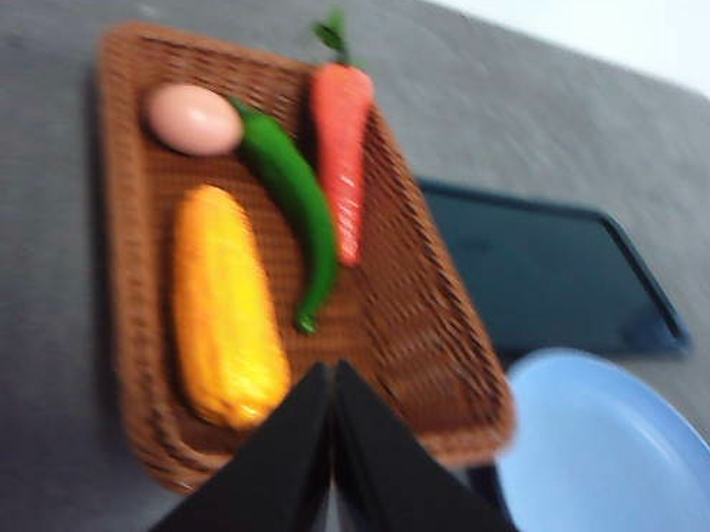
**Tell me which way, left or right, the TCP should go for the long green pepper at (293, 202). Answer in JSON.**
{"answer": "left"}

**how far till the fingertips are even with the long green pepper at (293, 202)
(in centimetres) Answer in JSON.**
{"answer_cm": 28.9}

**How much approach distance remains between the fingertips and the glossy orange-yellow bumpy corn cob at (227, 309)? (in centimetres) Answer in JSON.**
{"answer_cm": 16.7}

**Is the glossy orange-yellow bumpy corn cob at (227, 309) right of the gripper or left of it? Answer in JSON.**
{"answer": "left"}

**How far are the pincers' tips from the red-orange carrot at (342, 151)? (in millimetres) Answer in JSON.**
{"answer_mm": 320}

